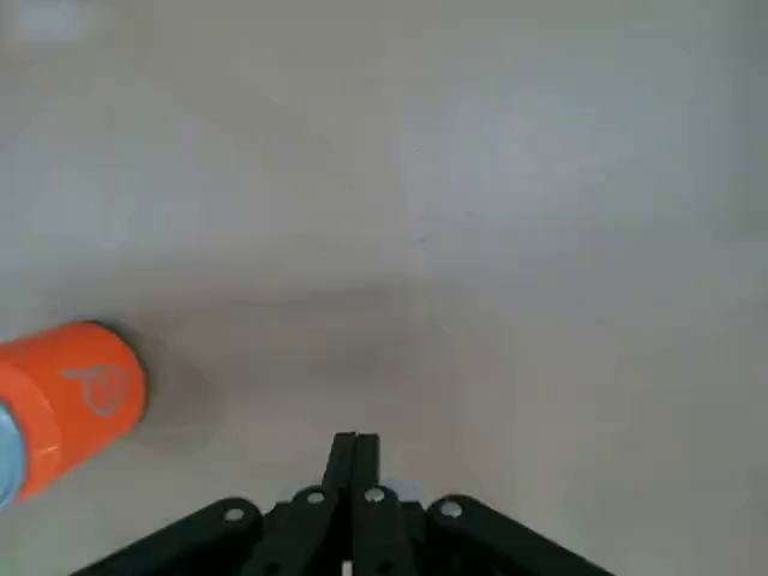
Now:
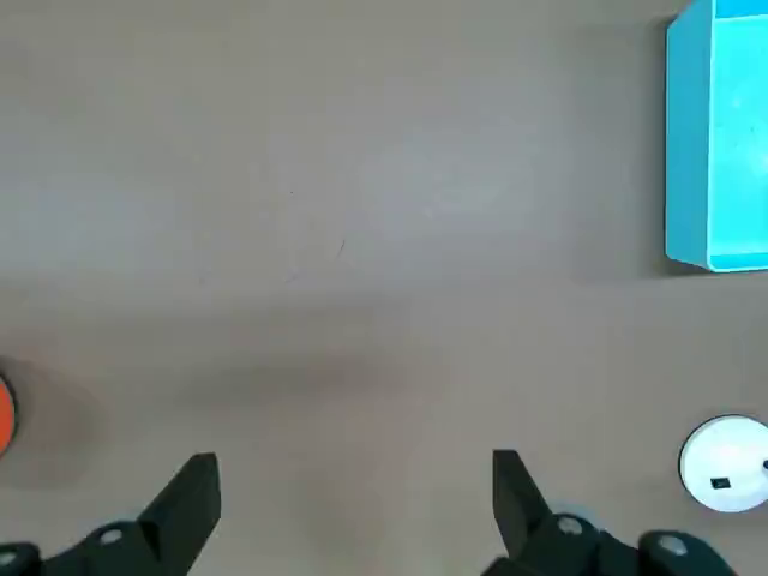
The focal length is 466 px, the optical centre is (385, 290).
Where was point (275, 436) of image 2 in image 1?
[401, 409]
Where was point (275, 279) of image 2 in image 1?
[400, 245]
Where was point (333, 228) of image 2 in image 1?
[462, 189]
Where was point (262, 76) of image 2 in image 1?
[384, 28]
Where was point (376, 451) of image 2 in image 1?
[508, 424]
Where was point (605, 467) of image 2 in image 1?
out of view
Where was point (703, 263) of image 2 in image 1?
out of view
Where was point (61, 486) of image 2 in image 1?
[191, 458]
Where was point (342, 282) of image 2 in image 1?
[472, 246]
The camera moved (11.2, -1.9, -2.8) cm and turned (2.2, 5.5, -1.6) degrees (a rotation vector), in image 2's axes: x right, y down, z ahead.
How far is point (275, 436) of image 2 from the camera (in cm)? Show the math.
In image 1: (401, 409)
Lens distortion: small
Without the rotation = (401, 409) rotated by (-2.2, -5.5, 1.6) degrees = (353, 428)
Parallax in x = 353 − 275 = 78 px
Pixels from centre = 353 − 385 = -32 px
Depth = (focal length × move right − pixels from centre × move ahead) ÷ parallax = (466 × 11.2 − (-32) × (-2.8)) ÷ 78 = (5219.2 − 89.6) ÷ 78 = 5129.6 ÷ 78 = 65.8 cm
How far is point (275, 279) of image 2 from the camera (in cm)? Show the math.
In image 1: (400, 245)
Lens distortion: small
Without the rotation = (400, 245) rotated by (-2.2, -5.5, 1.6) degrees = (356, 263)
Parallax in x = 356 − 275 = 81 px
Pixels from centre = 356 − 385 = -29 px
Depth = (focal length × move right − pixels from centre × move ahead) ÷ parallax = (466 × 11.2 − (-29) × (-2.8)) ÷ 81 = (5219.2 − 81.2) ÷ 81 = 5138 ÷ 81 = 63.4 cm
